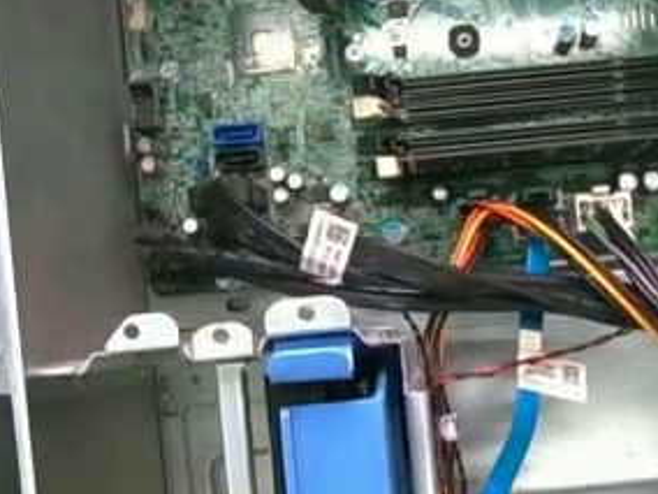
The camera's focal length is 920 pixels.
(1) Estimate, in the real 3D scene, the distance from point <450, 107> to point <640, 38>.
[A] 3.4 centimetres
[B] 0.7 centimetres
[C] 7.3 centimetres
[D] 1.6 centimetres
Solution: C
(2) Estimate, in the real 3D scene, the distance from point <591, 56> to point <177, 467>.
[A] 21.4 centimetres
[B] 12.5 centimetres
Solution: A
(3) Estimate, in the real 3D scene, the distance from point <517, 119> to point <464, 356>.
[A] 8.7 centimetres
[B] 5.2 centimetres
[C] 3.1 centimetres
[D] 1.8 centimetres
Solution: A
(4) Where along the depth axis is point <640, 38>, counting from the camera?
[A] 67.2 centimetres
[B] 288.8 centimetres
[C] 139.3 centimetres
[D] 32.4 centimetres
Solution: D
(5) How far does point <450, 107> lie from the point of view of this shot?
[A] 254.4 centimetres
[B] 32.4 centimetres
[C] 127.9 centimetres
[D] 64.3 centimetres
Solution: B
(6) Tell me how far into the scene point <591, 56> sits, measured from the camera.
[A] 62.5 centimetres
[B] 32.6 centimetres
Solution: B
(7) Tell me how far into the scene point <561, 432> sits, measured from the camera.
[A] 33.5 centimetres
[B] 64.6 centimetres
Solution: A
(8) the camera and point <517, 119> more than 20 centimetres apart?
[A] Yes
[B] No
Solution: A
